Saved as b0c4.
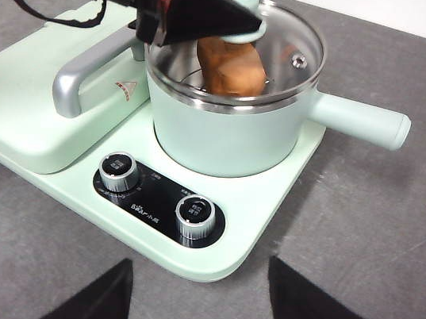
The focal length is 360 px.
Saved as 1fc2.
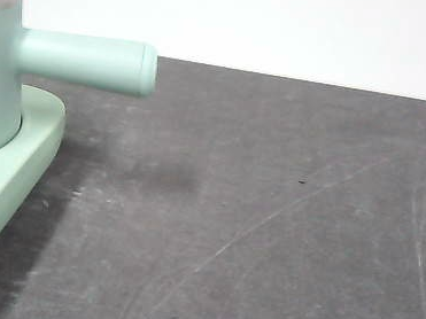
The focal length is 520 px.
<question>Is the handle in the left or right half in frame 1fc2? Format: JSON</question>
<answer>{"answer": "left"}</answer>
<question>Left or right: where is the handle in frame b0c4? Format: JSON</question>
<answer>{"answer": "right"}</answer>
